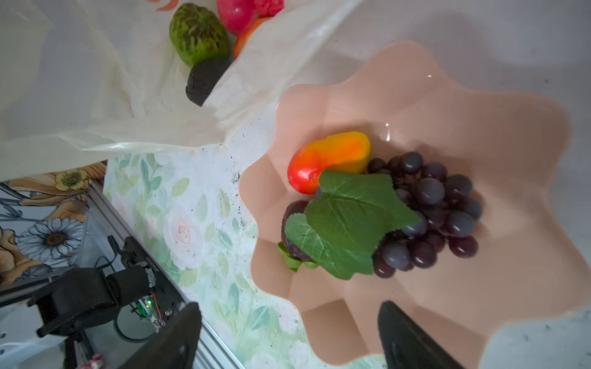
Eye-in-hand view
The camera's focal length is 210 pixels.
The estimated depth of point (428, 352) from the camera is 0.063 metres.
The estimated depth of point (235, 306) from the camera is 0.332 metres.
The estimated depth of point (263, 177) from the camera is 0.229 metres.
The estimated depth of point (316, 347) from the camera is 0.197 metres.
The estimated depth of point (472, 284) from the camera is 0.163 metres.
